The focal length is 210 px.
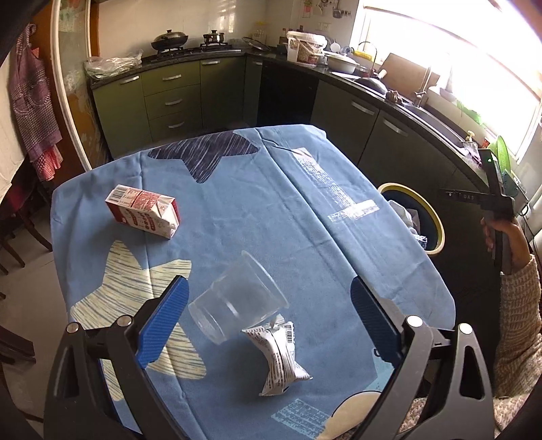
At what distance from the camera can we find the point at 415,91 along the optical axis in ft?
2.714

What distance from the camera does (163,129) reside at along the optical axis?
148.6 centimetres

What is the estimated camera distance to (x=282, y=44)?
51.08 inches

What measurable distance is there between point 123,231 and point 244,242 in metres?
0.196

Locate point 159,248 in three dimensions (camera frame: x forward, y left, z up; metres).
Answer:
(0.263, 0.154, -0.038)

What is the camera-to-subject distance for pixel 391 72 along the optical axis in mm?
911

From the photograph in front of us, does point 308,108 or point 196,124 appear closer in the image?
point 308,108

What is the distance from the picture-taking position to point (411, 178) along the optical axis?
707 millimetres

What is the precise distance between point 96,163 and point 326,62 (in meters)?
1.684

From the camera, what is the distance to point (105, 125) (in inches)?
44.36

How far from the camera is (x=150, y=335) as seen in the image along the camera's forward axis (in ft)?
0.212

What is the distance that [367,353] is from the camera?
0.200m

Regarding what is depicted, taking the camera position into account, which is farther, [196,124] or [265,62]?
[196,124]

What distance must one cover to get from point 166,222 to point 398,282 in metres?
0.346

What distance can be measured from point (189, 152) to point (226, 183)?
11.5 centimetres

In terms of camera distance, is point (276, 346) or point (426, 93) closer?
point (276, 346)

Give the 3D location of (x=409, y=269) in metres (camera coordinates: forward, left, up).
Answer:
(0.281, -0.232, -0.079)
